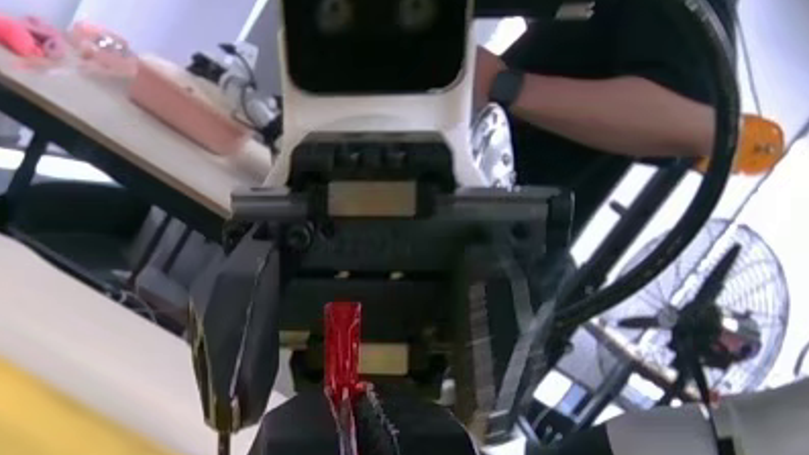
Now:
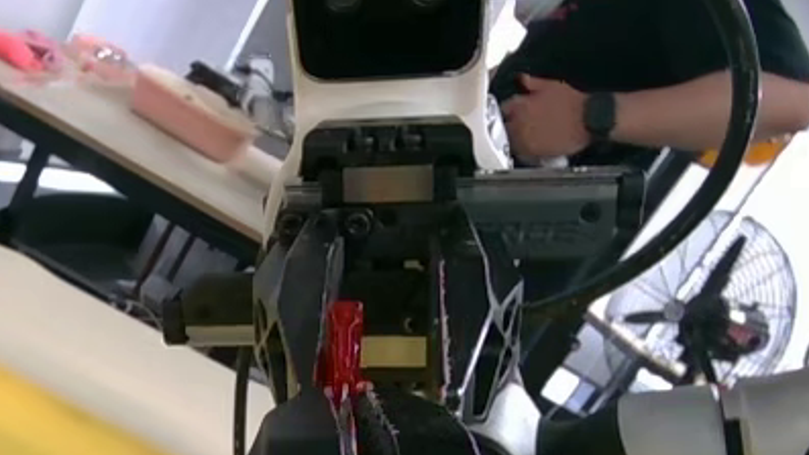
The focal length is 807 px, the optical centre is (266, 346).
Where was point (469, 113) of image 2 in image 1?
moved
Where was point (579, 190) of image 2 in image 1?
moved
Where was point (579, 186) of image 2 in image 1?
moved
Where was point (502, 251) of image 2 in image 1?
moved
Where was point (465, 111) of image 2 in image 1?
moved
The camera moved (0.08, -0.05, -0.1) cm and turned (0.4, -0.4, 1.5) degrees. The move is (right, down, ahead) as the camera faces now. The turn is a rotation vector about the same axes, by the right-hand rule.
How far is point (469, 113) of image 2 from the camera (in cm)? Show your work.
In image 1: it moved, so can't triangulate
Estimated depth ≈ 18.1 cm
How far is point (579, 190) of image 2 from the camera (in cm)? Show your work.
In image 1: it moved, so can't triangulate
Estimated depth ≈ 18.1 cm
